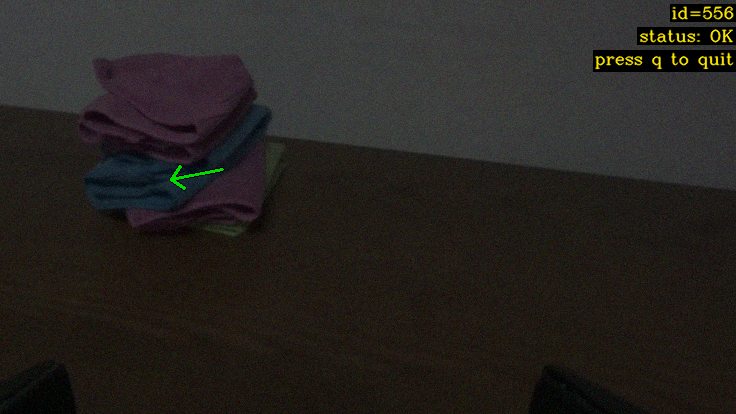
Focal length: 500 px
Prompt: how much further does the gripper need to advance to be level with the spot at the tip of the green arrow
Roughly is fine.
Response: I'd say 296 millimetres.

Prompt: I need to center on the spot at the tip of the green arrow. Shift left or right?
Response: left

